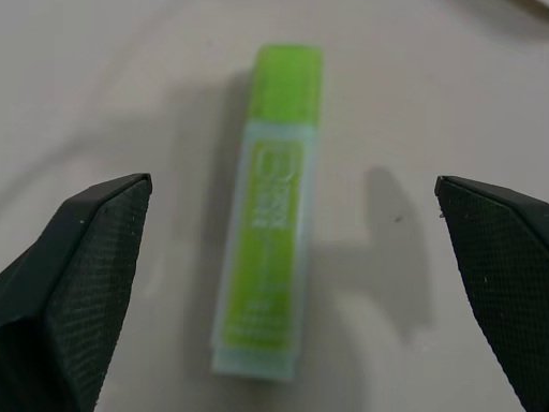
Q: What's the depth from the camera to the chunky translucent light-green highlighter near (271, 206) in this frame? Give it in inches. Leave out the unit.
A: 4.5
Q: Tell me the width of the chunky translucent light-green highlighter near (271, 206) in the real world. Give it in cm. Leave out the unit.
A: 2.2
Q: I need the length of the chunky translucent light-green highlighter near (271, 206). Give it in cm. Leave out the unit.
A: 9.7
